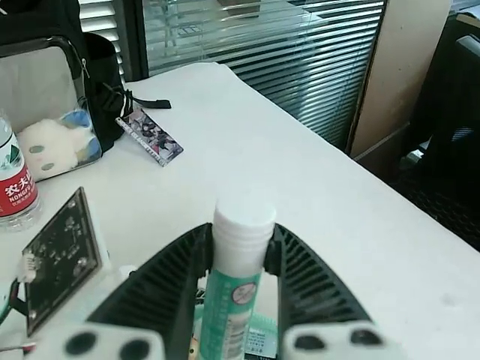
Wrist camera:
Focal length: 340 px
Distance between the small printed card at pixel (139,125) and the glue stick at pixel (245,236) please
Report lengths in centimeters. Approximately 43.5 centimeters.
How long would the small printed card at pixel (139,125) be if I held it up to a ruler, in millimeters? It measures roughly 93 millimeters.
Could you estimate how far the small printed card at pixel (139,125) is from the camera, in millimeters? 511 millimeters or so.
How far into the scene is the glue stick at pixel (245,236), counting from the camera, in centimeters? I'd say 12.2 centimeters.
